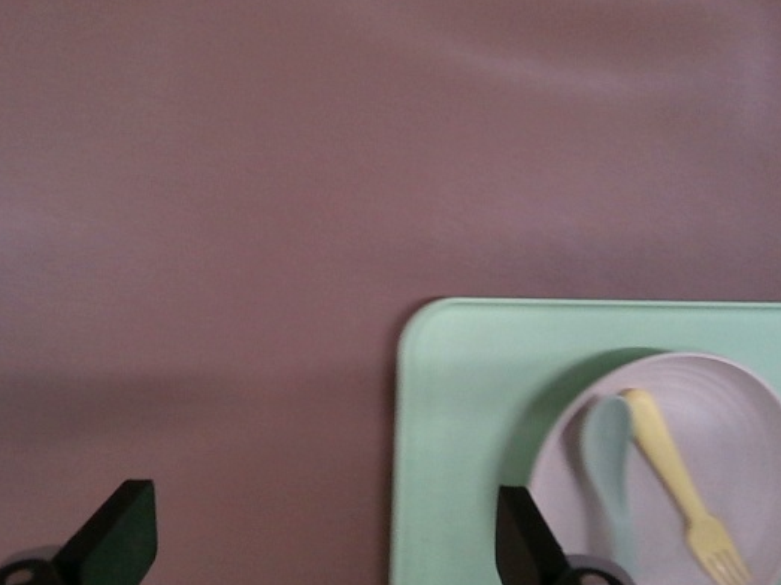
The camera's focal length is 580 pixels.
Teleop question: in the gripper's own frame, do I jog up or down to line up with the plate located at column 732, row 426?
down

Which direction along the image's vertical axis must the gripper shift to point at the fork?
down

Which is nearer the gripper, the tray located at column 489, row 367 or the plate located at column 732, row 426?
the tray

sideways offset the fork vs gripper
9.2 inches right

